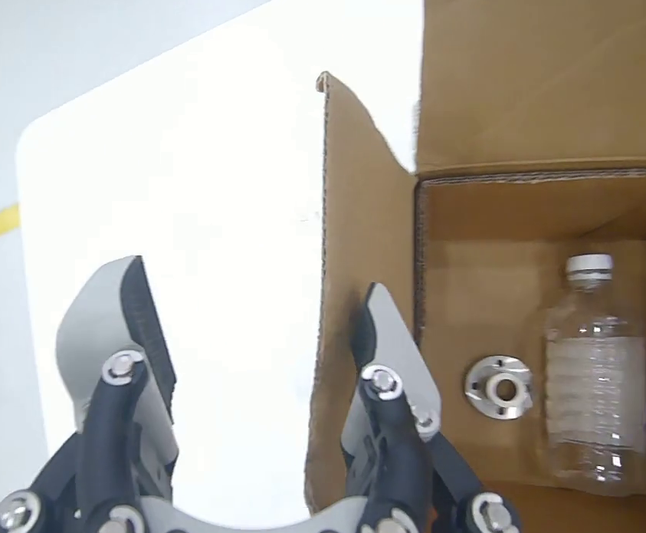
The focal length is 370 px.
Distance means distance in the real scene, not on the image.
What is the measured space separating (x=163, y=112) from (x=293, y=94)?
169mm

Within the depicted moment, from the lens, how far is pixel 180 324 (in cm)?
39.5

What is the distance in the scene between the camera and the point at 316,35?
16.97 inches

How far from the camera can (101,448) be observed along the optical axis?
0.065 metres

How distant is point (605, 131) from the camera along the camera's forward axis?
0.661 feet

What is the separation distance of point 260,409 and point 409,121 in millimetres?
336

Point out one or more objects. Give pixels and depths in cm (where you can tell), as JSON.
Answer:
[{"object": "clear plastic bottle", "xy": [595, 373]}, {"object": "round metal flange", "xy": [498, 389], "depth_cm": 33.3}]

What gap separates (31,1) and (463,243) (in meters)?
1.956

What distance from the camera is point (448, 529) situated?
7.6cm

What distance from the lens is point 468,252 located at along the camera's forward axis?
0.357 m

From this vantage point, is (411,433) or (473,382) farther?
(473,382)

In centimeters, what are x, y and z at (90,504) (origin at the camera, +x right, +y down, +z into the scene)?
(-4.1, 4.3, 5.6)

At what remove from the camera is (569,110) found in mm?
201

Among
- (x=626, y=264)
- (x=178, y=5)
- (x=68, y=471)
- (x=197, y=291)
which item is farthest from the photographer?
(x=178, y=5)

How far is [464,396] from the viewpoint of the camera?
1.117 feet

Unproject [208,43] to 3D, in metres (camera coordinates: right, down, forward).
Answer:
(-0.141, -0.281, 0.451)

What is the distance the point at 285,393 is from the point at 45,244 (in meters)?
0.391

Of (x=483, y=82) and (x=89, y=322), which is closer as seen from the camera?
(x=89, y=322)
